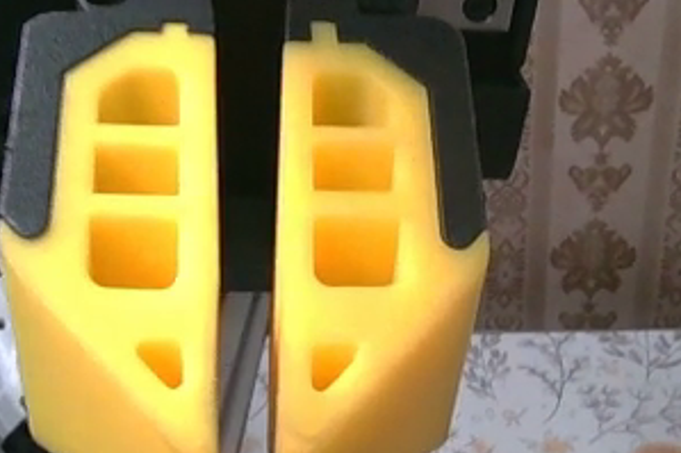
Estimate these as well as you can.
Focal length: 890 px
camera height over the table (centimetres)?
40.9 cm
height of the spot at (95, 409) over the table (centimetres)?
34.4 cm
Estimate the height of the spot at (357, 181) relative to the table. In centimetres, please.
35.8 cm
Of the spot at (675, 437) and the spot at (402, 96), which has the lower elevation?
the spot at (675, 437)
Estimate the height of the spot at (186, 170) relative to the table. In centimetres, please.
36.3 cm
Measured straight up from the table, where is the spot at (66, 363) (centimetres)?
34.9 cm
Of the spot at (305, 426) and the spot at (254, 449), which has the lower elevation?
the spot at (254, 449)
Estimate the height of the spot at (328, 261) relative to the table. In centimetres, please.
35.2 cm
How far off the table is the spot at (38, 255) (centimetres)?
35.9 cm
